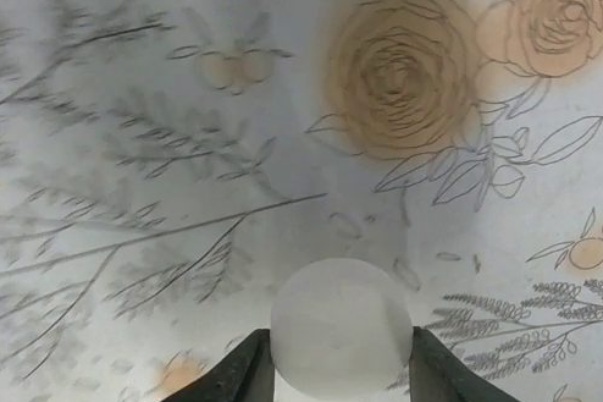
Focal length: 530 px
What distance is the white round cap from the camera at?
Answer:
~5.4 inches.
Wider than 3.6 inches? I mean the white round cap. True or false?
Answer:
False.
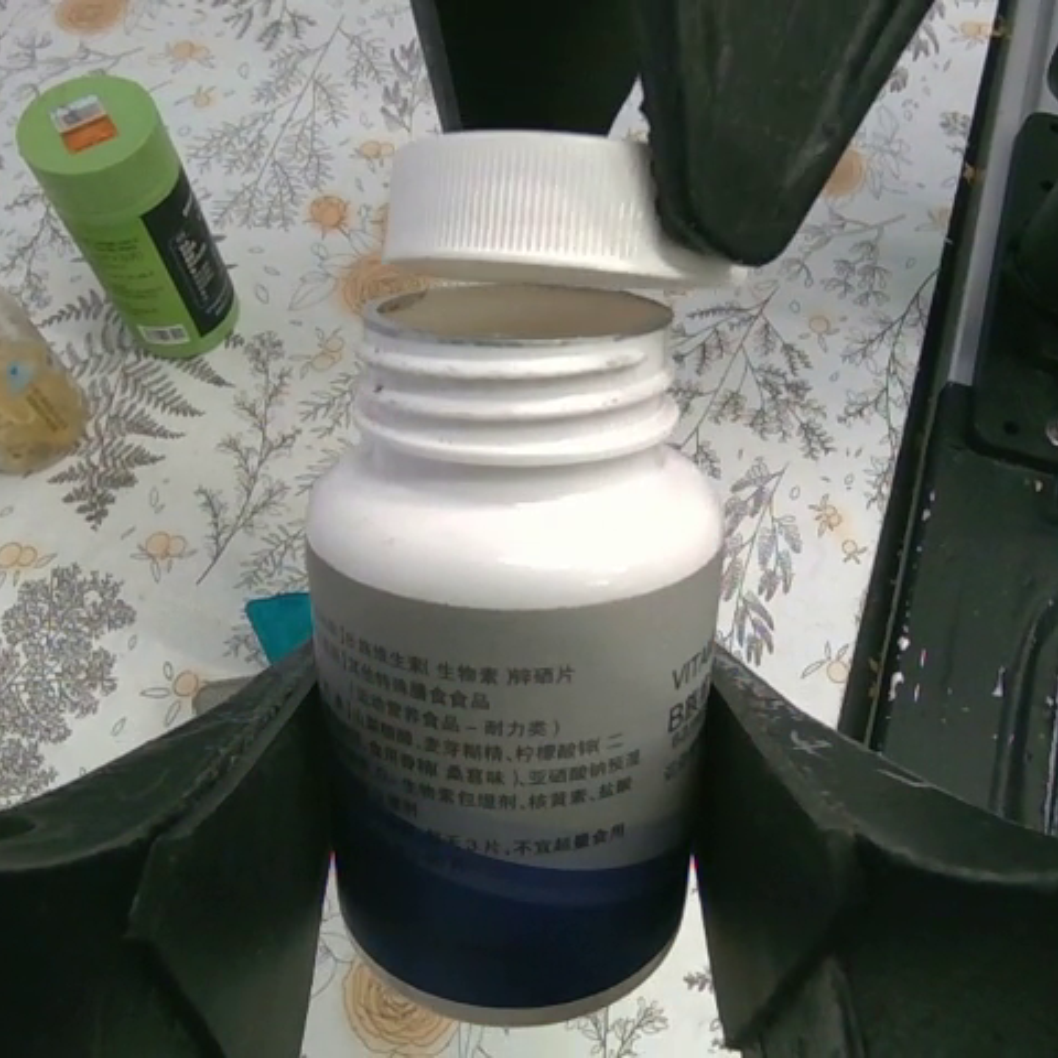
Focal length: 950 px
What distance is the green bottle located at [128, 210] from the camera at?
Answer:
~13.4 inches.
Wider than 4.2 inches? I mean the green bottle located at [128, 210]. True or false?
Answer:
False.
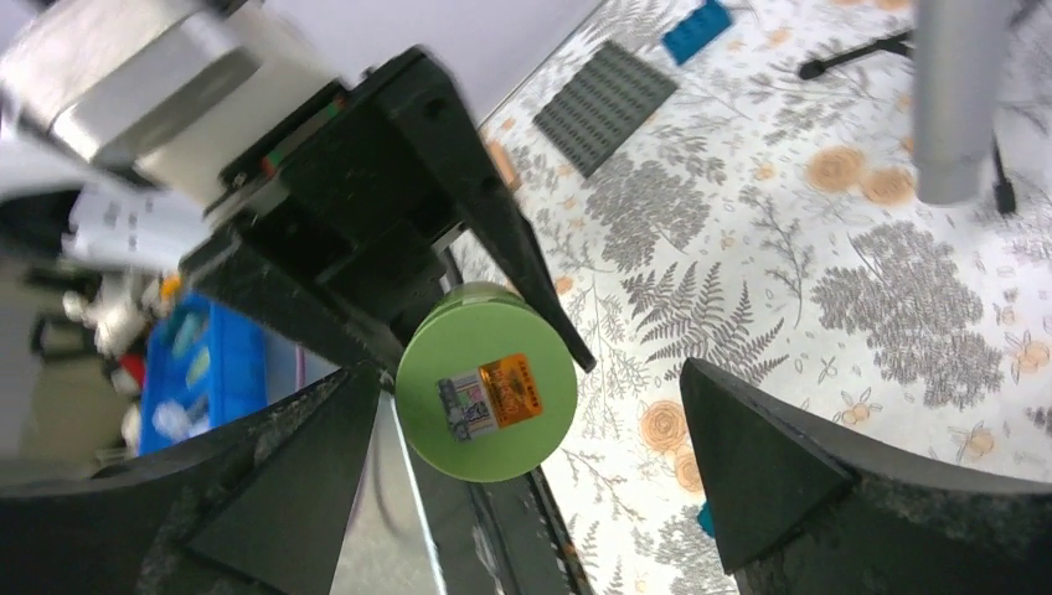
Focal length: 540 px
What distance is the orange sticker from the camera at?
Answer:
~5.6 inches.
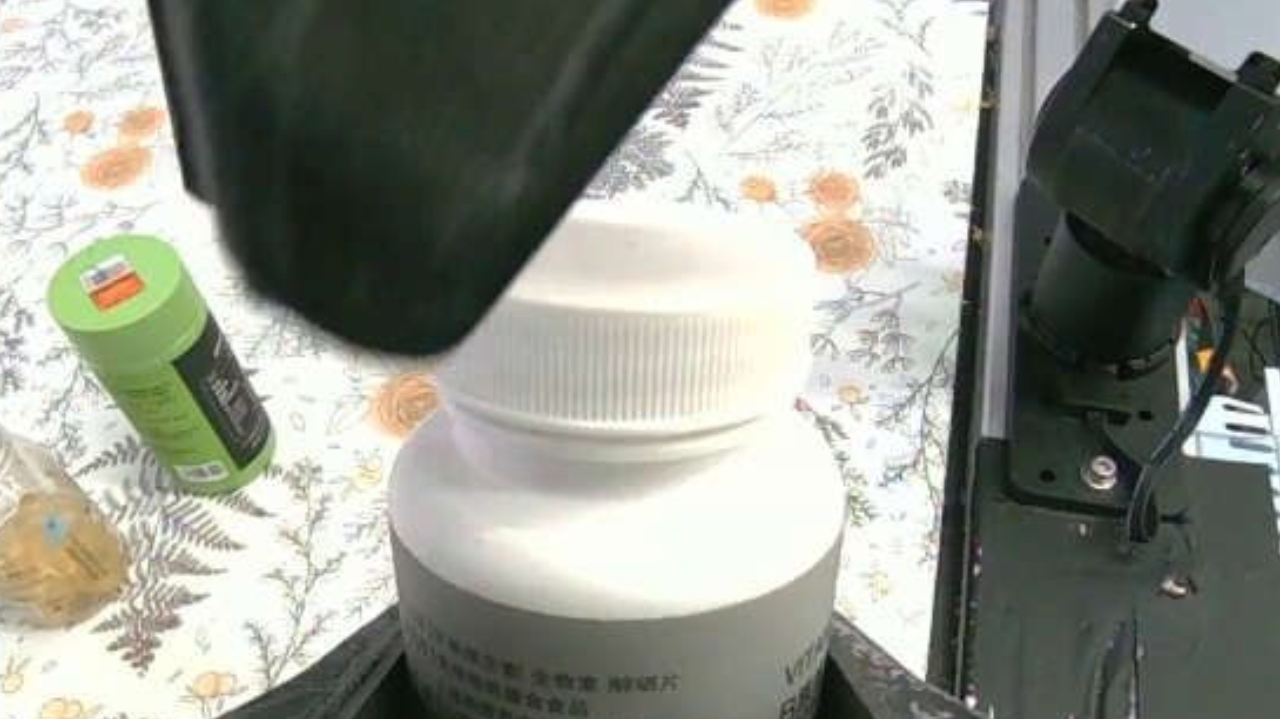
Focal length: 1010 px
What distance is the jar from the camera at?
Answer:
~14.3 inches.
